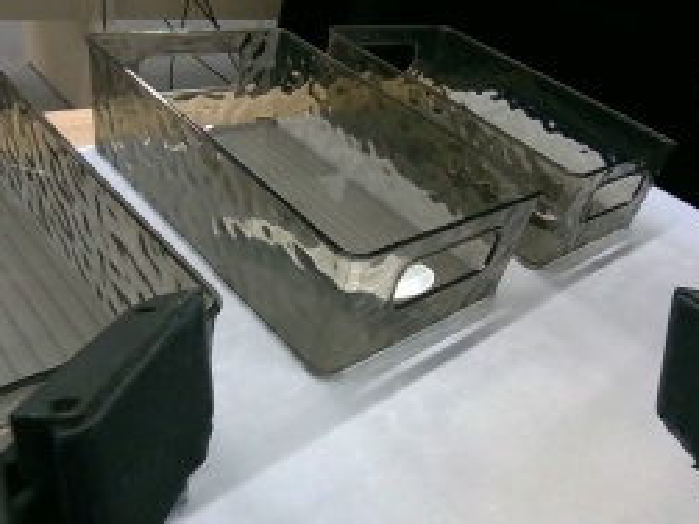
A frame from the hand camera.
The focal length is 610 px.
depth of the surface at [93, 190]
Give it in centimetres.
Approximately 27.2 cm
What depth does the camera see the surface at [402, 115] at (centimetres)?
Approximately 41.3 cm
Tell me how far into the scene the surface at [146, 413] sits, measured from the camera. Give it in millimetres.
Approximately 77 mm
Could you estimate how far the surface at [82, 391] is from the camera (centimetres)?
Approximately 6.9 cm
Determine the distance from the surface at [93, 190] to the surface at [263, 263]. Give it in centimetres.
Approximately 8.2 cm
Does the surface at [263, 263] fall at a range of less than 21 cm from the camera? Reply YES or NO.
NO
